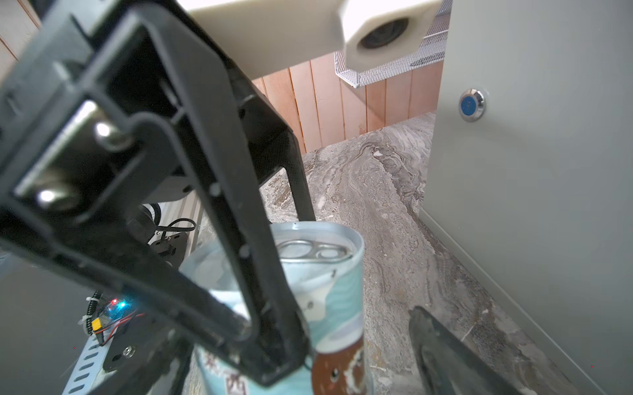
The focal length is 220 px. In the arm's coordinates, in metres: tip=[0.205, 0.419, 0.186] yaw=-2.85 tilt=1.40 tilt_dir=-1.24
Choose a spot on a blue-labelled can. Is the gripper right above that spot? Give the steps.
Blue-labelled can: pixel (330, 307)
Going straight down, the gripper lands at: (298, 319)
Error right in the image ≈ 0.017 m
Error up in the image ≈ -0.013 m (as if seen from straight overhead; perspective puts the point's pixel above the landing spot)
Image right, in the arm's axes = (cos(yaw), sin(yaw)) = (cos(-2.85), sin(-2.85)) = (-0.958, -0.287)
Image up, in the arm's axes = (-sin(yaw), cos(yaw)) = (0.287, -0.958)
Move = error right × image right + error up × image up = 0.017 × (-0.958, -0.287) + (-0.013) × (0.287, -0.958) = (-0.020, 0.008) m
Target = tip + move = (0.205, 0.419) + (-0.020, 0.008) = (0.185, 0.427) m
Distance to move = √((-0.020)² + 0.008²) = 0.022 m
Lined up (within 0.02 m)? 0.022 ≥ 0.02, so no
